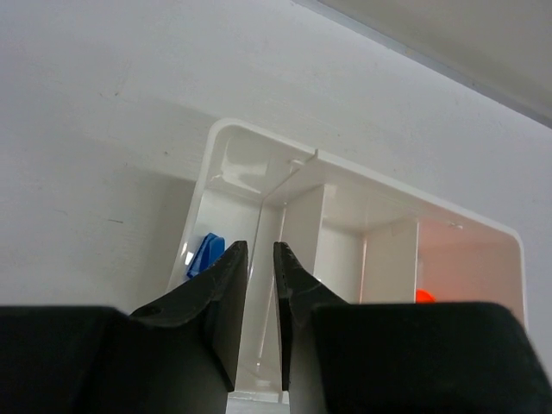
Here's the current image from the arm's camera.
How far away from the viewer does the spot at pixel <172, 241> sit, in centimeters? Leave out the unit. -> 25.3
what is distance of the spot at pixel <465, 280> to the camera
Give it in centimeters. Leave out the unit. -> 30.1
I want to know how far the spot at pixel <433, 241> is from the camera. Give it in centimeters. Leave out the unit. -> 30.6
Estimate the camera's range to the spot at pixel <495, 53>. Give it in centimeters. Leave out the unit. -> 44.0
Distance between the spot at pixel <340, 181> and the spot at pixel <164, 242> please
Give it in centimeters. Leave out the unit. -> 13.6
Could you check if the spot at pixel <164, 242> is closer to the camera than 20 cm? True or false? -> False.
